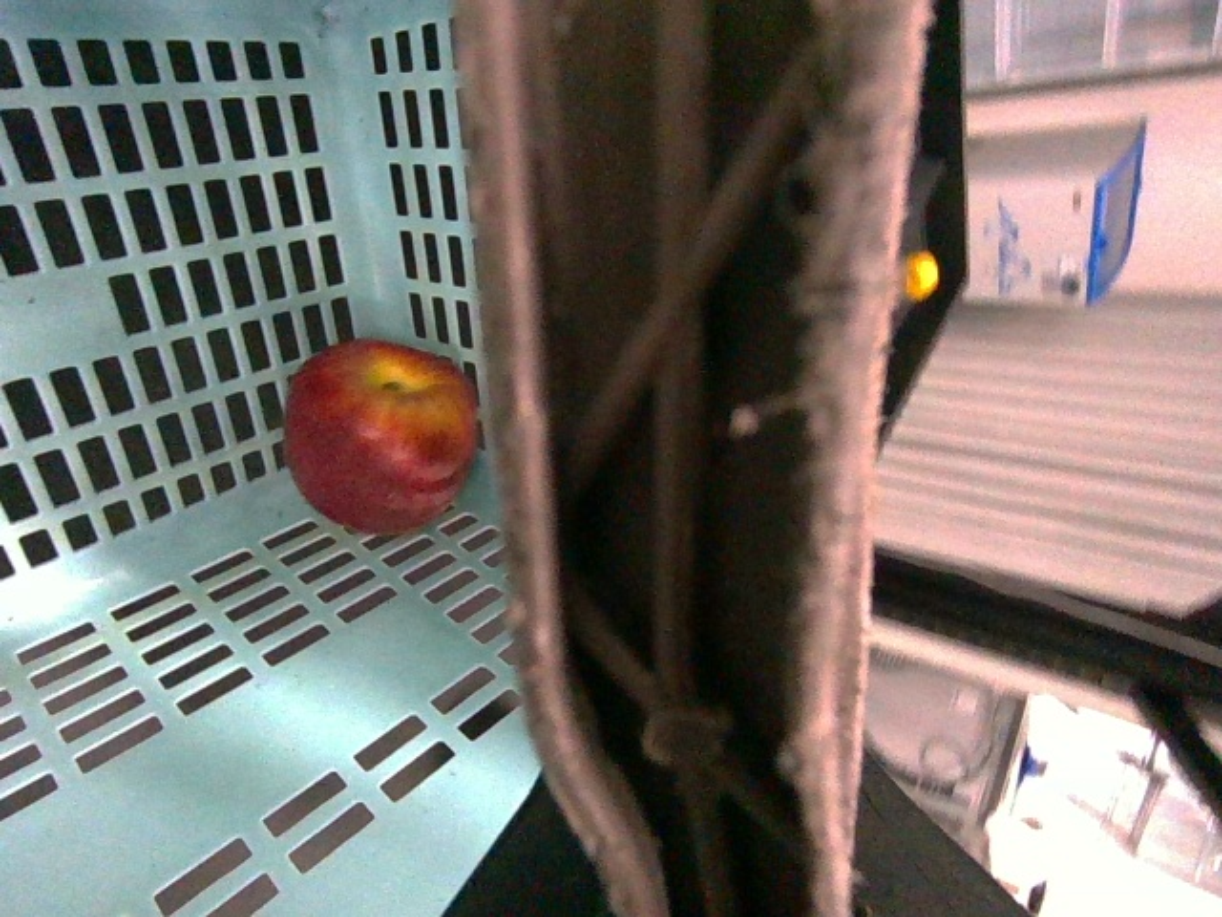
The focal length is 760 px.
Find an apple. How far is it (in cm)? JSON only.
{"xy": [384, 432], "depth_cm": 29.5}
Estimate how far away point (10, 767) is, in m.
0.233
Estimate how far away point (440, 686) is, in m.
0.262
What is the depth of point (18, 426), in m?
0.261
